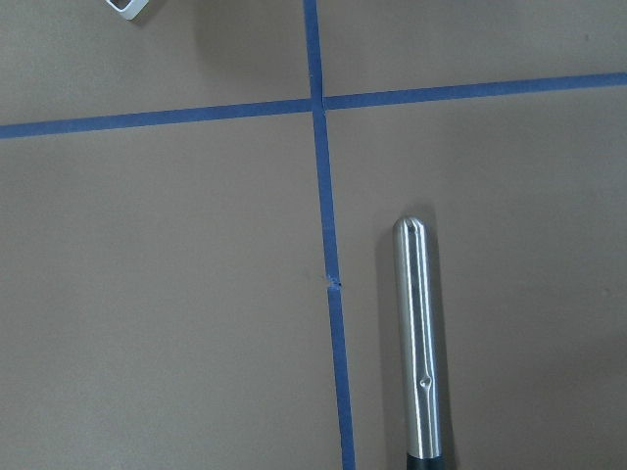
How far back from the lens is the muddler at (418, 343)? Roughly is fine. Answer: 337 mm
What's the range from the camera to the spot at (280, 44)? Roughly is fine. Answer: 342 mm
What's the depth of the spot at (78, 290) in this frame? Roughly is fine. Answer: 348 mm
If I'm looking through this camera, how far away is the spot at (611, 447)? Roughly is fine. Answer: 353 mm
For this image, determine the depth of the spot at (71, 359). Roughly is fine. Answer: 350 mm
Estimate the distance between the camera and the spot at (67, 148). Roughly is fine. Answer: 345 mm
